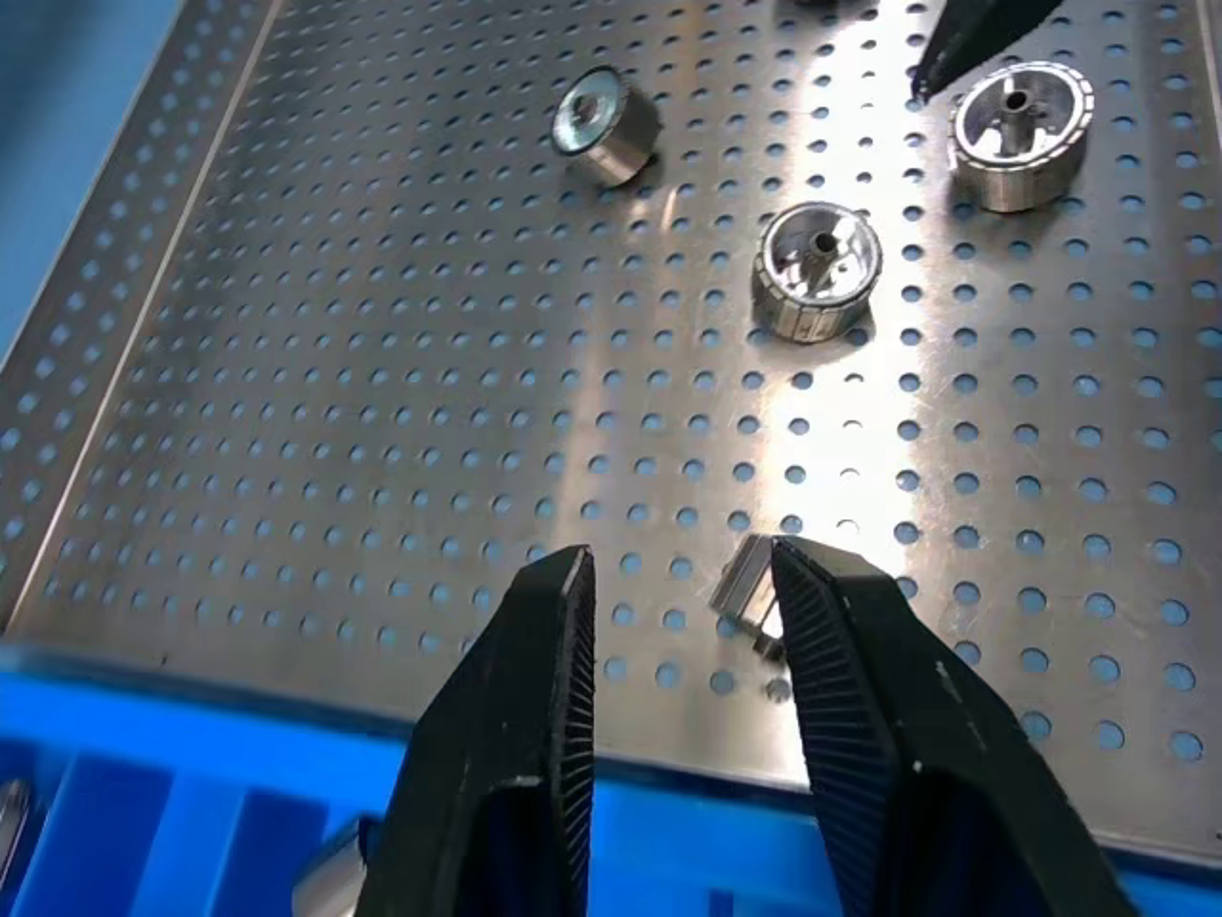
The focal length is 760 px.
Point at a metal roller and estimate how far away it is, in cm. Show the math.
Pixel: (1020, 125)
Opposite edges: (1021, 63), (1021, 209)
Span in the image = 209 − 63 = 146 px
Real span ≈ 4.5 cm
Depth = focal length × real span ÷ span in the image = 760 × 4.5 ÷ 146 = 23.4 cm
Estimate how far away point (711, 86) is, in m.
0.302
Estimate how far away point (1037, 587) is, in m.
0.204
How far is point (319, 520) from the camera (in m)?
0.281
